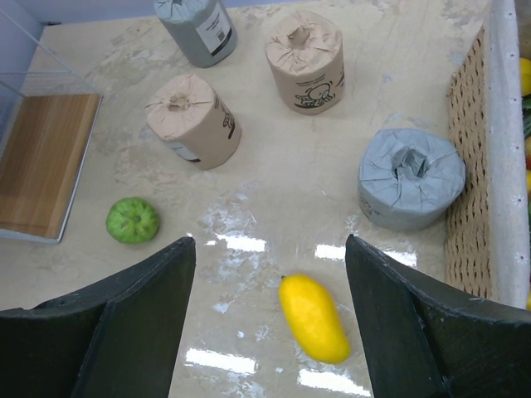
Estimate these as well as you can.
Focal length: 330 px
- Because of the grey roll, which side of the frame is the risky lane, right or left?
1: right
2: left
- 1
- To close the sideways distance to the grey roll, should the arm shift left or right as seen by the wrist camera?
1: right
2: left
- 1
